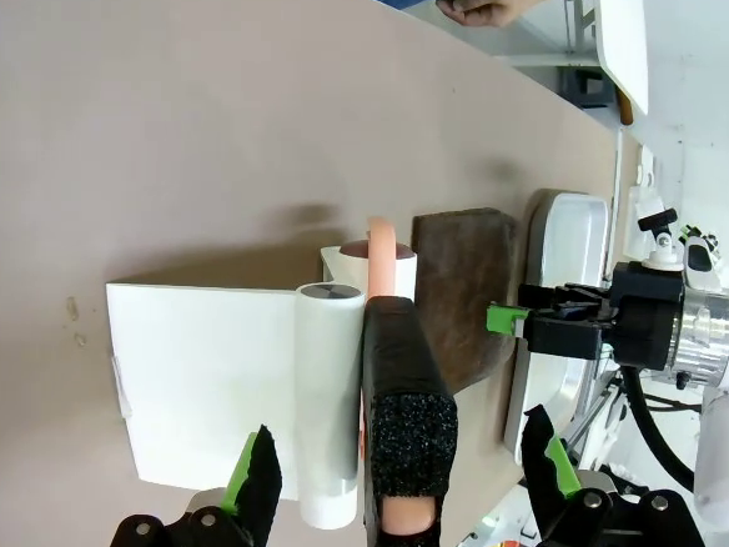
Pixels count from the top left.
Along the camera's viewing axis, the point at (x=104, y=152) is 16.4 cm out.
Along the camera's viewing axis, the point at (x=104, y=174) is 16.6 cm out.
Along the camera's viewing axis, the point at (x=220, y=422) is 18.4 cm out.
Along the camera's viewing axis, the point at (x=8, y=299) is 14.2 cm out.
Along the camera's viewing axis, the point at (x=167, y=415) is 18.5 cm out.
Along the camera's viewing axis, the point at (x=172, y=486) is 21.3 cm out.
